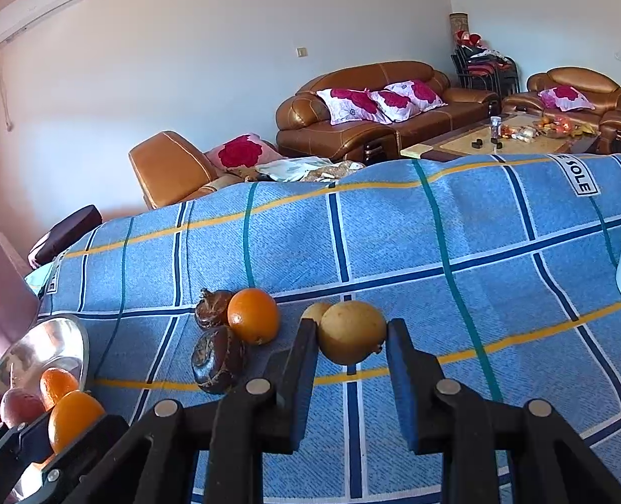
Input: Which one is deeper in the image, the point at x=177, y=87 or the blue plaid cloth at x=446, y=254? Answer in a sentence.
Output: Ranking the blue plaid cloth at x=446, y=254 and the point at x=177, y=87 by depth, the farther comes out as the point at x=177, y=87.
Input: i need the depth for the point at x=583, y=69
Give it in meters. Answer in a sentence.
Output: The point at x=583, y=69 appears at a camera distance of 1.864 meters.
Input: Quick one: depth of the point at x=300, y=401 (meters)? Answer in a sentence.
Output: From the viewpoint of this photo, the point at x=300, y=401 is 0.080 meters away.
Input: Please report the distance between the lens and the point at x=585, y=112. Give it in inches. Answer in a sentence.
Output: The point at x=585, y=112 sits 71.3 inches from the camera.
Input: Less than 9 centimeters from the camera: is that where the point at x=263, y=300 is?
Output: No
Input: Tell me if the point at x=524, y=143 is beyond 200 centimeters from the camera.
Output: No
